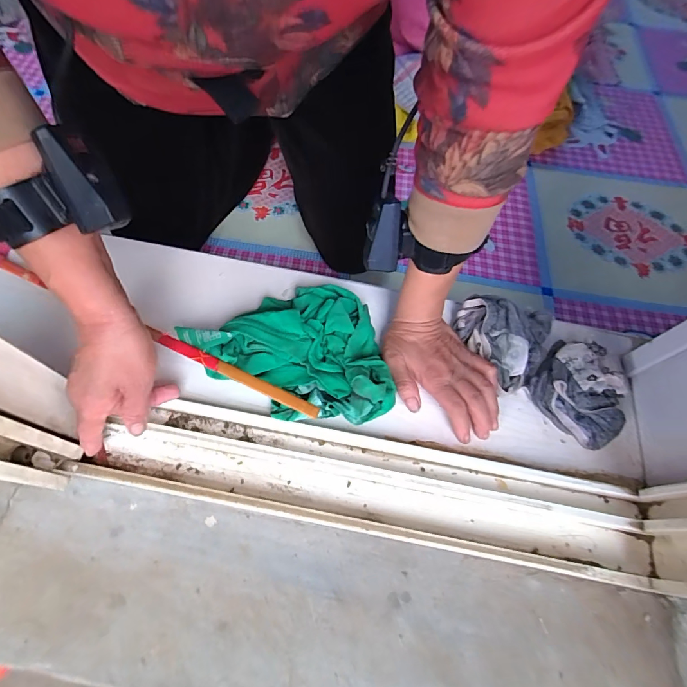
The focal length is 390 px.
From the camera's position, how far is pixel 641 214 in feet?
2.54

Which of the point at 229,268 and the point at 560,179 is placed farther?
the point at 560,179

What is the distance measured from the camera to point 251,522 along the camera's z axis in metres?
0.40

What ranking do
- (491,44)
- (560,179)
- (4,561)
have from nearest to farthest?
(491,44) < (4,561) < (560,179)

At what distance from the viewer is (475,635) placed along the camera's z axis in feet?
1.20

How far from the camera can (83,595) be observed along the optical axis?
36.1 centimetres

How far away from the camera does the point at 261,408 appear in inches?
16.66

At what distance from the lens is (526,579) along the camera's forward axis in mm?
390

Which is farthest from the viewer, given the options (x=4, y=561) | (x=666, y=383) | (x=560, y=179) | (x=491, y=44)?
(x=560, y=179)

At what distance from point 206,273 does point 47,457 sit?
0.25 metres

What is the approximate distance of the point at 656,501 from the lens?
386 mm

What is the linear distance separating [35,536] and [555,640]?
1.639ft

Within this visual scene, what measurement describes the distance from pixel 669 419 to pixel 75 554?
60.9cm

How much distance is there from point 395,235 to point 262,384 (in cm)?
18.9

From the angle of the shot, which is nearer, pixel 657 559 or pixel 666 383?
pixel 657 559

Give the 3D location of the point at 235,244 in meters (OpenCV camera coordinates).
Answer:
(-0.193, -0.178, 0.705)

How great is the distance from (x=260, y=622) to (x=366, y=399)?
8.81 inches

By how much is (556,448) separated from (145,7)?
48.3cm

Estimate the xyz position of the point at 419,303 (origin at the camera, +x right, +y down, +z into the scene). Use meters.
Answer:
(0.079, -0.042, 0.413)

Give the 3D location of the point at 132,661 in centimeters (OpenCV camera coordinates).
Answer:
(-18.3, 27.6, 34.1)

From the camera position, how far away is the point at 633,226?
29.78 inches

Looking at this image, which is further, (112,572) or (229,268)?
(229,268)

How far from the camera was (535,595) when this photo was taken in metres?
0.39
